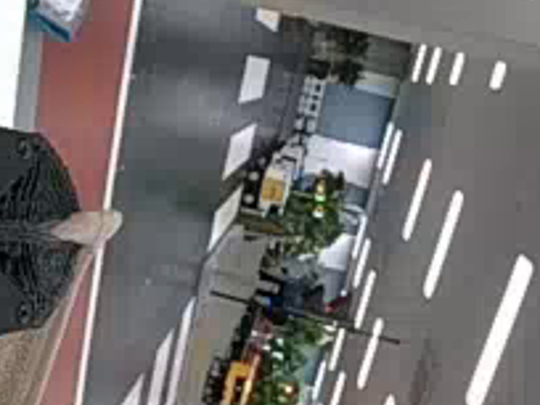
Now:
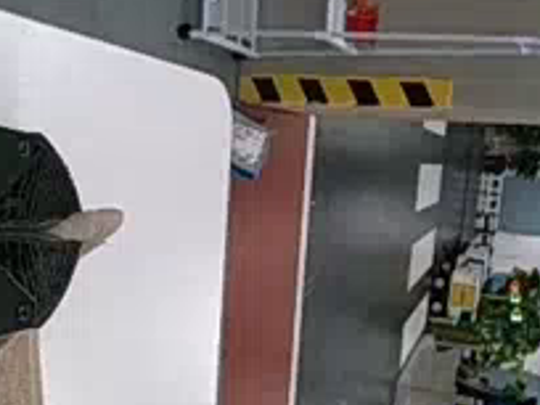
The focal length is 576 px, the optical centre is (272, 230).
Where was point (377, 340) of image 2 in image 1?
[187, 225]
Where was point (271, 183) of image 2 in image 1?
[88, 48]
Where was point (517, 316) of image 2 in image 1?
[319, 212]
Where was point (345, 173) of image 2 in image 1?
[170, 52]
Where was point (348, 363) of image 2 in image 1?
[156, 244]
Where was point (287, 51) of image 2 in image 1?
out of view
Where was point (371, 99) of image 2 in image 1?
out of view
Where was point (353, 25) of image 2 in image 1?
out of view
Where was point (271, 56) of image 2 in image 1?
out of view
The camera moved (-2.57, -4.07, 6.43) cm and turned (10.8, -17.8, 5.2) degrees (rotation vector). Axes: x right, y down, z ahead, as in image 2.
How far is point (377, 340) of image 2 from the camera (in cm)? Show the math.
Match in image 1: (187, 225)
Lens distortion: small
With the camera's turn undone = (187, 225) rotated by (-10.8, 17.8, -5.2) degrees = (373, 335)
Parallax in y = 335 - 340 = -5 px, too small to triangulate
Depth by eye ≈ 537.8 cm
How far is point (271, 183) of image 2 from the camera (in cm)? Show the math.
Match in image 1: (88, 48)
Lens distortion: small
With the camera's turn undone = (88, 48) rotated by (-10.8, 17.8, -5.2) degrees = (267, 176)
Parallax in y = 176 - 183 = -7 px, too small to triangulate
Depth by eye ≈ 273.2 cm
